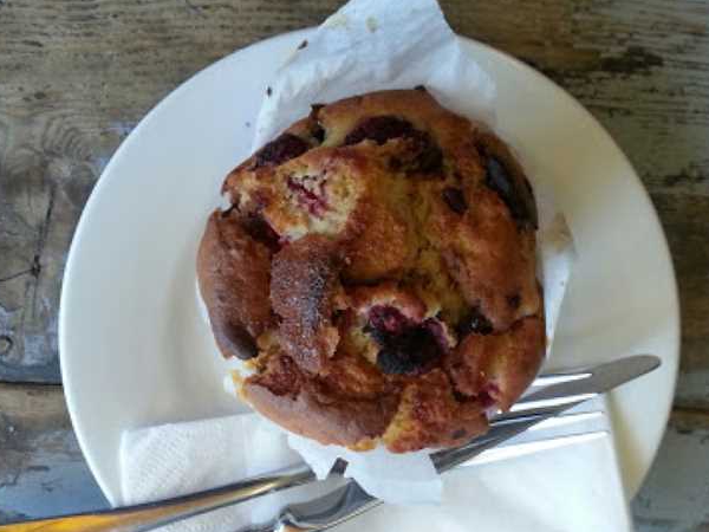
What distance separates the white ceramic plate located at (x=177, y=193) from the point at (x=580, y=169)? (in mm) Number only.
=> 114
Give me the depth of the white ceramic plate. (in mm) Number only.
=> 416
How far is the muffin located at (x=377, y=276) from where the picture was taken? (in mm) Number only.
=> 373
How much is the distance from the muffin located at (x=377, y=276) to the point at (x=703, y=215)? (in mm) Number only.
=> 131
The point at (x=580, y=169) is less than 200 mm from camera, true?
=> nope
